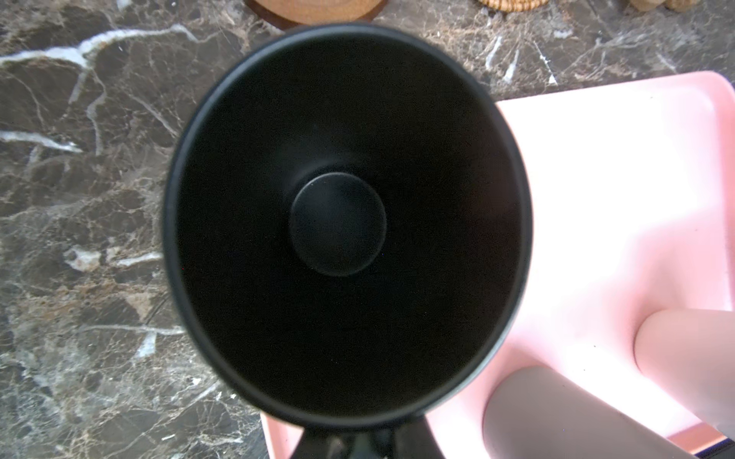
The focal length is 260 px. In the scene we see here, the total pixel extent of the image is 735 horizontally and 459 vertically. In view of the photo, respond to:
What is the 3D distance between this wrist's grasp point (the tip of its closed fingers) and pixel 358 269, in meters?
0.066

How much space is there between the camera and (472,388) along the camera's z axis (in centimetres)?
18.0

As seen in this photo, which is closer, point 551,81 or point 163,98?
point 163,98

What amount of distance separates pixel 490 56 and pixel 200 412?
0.284 meters

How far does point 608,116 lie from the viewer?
19.1 centimetres

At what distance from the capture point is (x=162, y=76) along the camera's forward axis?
145 millimetres

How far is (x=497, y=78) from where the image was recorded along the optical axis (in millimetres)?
179

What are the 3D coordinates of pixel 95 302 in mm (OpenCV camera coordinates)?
(-150, 38, 143)

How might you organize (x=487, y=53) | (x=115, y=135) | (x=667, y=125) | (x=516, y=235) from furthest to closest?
(x=667, y=125) > (x=487, y=53) > (x=115, y=135) > (x=516, y=235)

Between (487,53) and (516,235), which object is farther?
(487,53)

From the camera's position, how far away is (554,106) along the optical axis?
0.585 ft

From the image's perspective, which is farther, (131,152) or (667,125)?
(667,125)

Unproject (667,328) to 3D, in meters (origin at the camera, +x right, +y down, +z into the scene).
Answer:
(0.220, 0.067, 0.187)

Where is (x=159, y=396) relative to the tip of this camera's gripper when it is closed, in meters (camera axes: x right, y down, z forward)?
(-0.119, 0.040, 0.056)

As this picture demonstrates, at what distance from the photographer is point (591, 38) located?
0.191m

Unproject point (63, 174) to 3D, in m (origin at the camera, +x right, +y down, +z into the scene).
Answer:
(-0.162, -0.028, 0.139)

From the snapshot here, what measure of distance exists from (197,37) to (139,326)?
15.8 cm

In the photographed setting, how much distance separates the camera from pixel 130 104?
0.143 m

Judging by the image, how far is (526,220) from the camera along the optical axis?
0.069 meters

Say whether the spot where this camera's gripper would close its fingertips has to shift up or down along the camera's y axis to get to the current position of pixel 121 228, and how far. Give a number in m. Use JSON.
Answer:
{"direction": "up", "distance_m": 0.051}

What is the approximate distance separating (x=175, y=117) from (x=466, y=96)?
15.8cm

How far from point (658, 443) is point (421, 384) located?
0.147 m

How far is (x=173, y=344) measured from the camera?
0.493 feet

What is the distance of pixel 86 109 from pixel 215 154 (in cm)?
14.0

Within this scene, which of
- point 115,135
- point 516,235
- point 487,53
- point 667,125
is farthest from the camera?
point 667,125

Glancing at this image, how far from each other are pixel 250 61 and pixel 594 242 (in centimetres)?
24.3

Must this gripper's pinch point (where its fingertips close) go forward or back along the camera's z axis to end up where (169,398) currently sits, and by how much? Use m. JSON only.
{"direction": "forward", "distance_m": 0.057}
